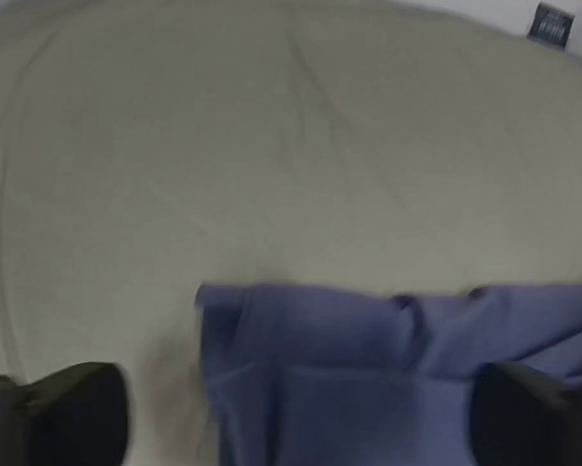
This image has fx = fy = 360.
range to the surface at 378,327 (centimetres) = 20.8
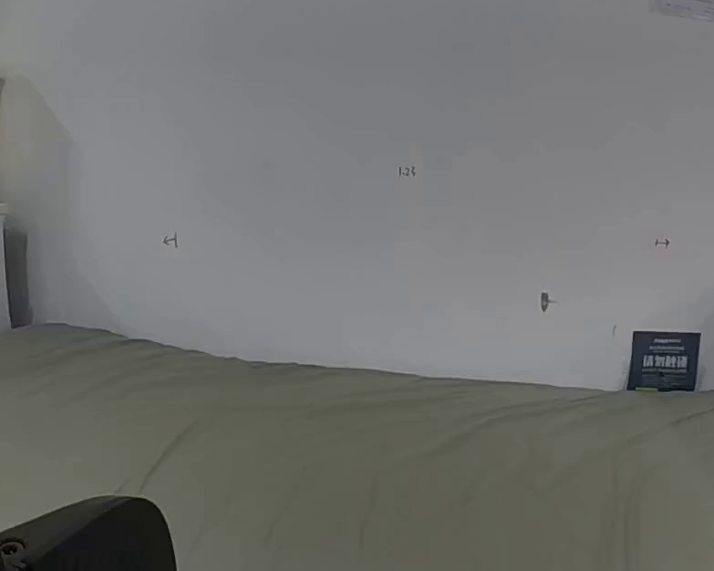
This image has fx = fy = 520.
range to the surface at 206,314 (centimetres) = 137.4
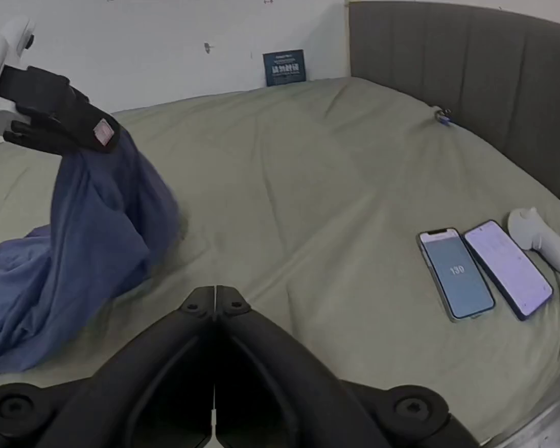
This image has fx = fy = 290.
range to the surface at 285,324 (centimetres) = 31.7
